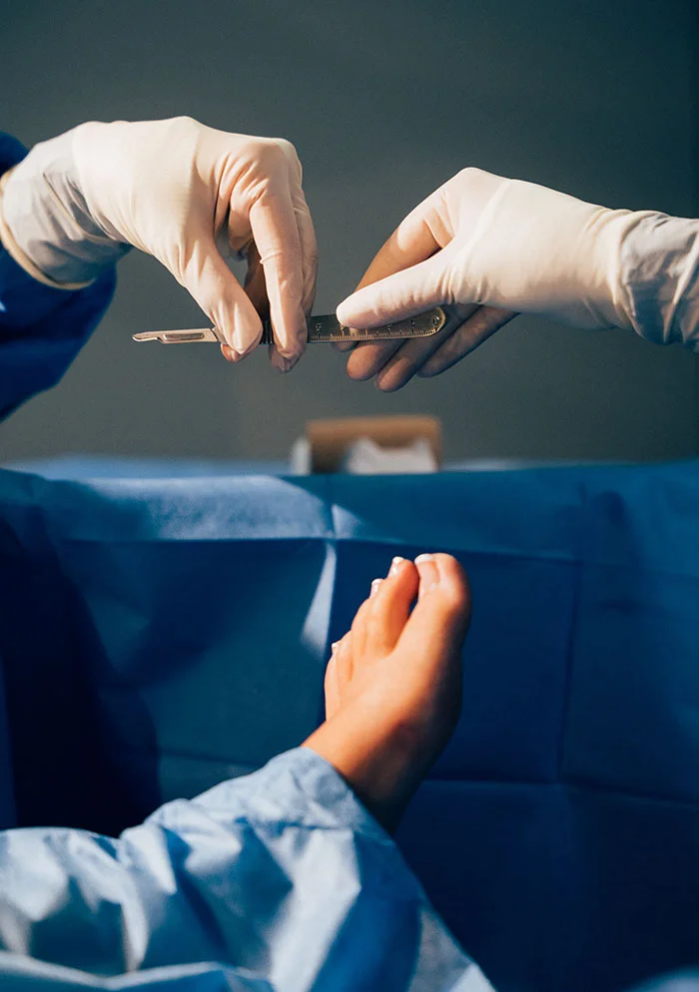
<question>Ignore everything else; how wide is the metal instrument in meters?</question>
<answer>0.012 m</answer>
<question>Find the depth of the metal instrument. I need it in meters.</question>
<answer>0.475 m</answer>
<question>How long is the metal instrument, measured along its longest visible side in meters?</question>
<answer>0.155 m</answer>
